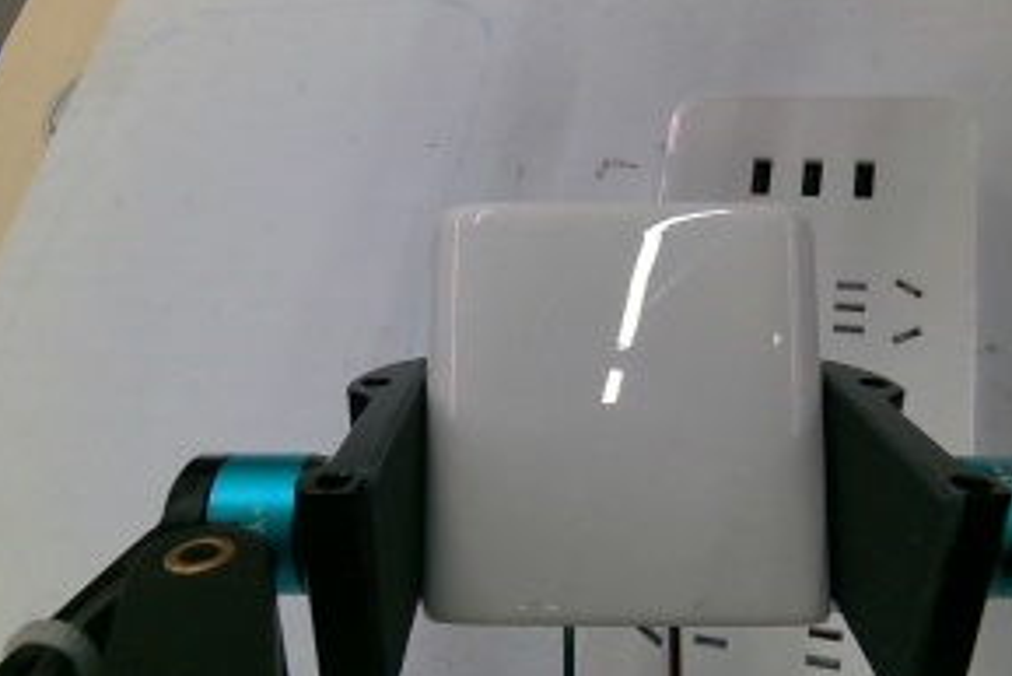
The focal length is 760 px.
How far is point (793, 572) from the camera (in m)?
0.08
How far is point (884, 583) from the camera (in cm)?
7.1
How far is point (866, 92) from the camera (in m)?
0.26
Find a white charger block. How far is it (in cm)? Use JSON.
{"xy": [625, 509], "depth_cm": 7.8}
